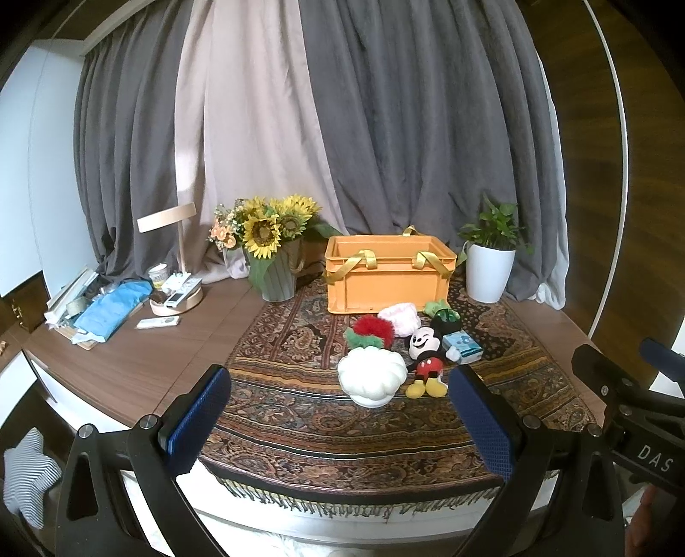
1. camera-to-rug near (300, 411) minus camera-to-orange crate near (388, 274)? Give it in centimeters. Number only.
-20.6
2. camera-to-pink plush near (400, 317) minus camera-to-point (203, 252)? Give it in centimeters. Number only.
-33.5
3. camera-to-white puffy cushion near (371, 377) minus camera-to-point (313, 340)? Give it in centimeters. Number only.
-17.9
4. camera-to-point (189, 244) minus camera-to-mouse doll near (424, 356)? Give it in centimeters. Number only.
36.6
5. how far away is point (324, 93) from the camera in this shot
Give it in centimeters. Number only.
59.7
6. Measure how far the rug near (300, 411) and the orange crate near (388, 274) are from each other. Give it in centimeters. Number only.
34.3
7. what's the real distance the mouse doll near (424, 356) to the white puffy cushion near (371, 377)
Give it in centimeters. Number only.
11.8
